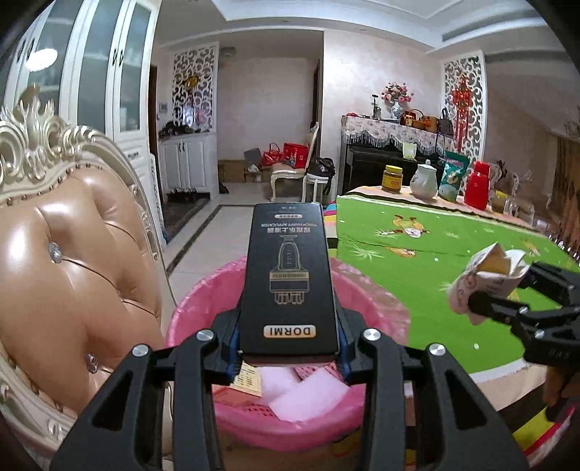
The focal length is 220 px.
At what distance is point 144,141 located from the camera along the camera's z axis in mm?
1327

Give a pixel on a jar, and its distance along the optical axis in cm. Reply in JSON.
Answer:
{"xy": [392, 179], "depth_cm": 85.1}

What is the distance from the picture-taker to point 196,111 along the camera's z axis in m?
2.713

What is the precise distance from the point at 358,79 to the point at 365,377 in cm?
312.8

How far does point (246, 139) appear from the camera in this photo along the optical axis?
376.5cm

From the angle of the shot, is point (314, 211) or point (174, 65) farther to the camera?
point (174, 65)

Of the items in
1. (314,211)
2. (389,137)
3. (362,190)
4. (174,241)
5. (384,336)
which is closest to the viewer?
(384,336)

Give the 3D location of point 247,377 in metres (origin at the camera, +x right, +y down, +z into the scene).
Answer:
(-0.051, 0.167, 0.228)

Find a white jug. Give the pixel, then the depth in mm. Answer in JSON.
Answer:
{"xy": [424, 181], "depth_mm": 784}

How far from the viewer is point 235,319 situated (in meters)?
0.090

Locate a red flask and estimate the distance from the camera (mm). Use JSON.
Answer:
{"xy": [477, 185], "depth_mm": 778}

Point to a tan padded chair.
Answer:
(73,272)

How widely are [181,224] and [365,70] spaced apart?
2993 millimetres

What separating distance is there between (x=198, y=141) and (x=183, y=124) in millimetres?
513

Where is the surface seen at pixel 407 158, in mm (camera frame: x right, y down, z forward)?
(1394, -945, 2252)

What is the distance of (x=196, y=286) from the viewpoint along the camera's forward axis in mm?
259

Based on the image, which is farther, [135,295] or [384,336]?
[135,295]

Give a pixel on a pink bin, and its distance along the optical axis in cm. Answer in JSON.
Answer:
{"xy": [366, 301], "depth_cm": 25.2}

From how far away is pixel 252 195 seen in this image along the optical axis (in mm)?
3315

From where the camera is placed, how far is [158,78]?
2178 mm

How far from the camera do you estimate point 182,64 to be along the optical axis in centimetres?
233.5

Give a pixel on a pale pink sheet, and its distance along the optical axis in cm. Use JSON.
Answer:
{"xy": [308, 393], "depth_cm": 21.4}

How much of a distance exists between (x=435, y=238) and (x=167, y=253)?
6.487 ft
